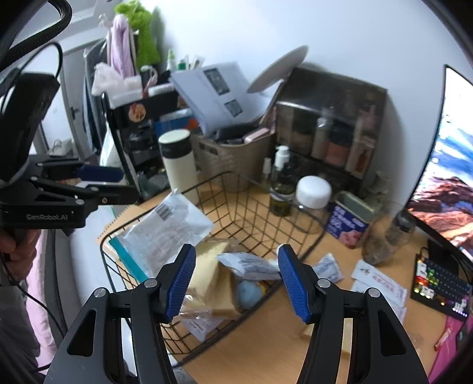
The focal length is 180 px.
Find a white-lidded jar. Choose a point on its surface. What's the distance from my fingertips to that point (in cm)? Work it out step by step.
Where the fingertips would meet: pixel (236, 249), depth ≈ 12.9 cm
White-lidded jar: pixel (174, 143), depth ≈ 32.2 cm
Forward = object depth − fingertip depth = 32.2 − 12.9 = 19.3 cm
Right of the fingertips ≈ -11.6 cm
Down from the fingertips ≈ -14.2 cm
Total distance = √(forward² + right² + down²) = √(19.3² + (-11.6)² + (-14.2)²) = 26.6 cm
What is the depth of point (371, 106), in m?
0.261
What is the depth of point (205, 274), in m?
0.239
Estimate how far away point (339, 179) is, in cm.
34.9
